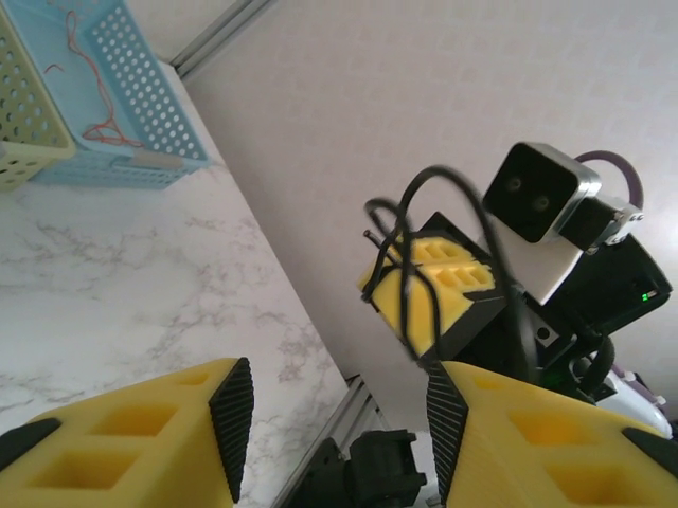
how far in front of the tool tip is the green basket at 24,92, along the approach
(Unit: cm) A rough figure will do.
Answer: 32 centimetres.
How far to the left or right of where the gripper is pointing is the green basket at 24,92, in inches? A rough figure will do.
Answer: Left: 11 inches.
